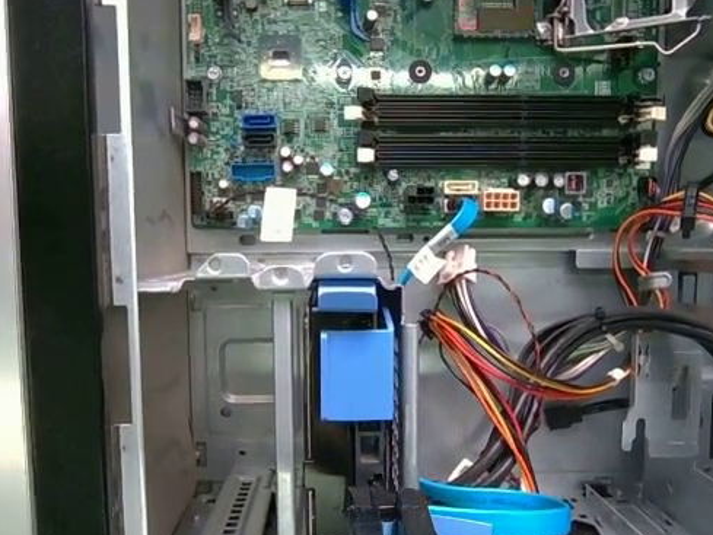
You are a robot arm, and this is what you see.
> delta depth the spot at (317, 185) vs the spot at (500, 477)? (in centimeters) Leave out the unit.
4.5
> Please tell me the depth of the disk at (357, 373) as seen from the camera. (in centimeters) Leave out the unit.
16.2
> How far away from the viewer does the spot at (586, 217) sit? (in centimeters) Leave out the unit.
30.6
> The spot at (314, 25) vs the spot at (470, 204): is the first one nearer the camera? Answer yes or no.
no
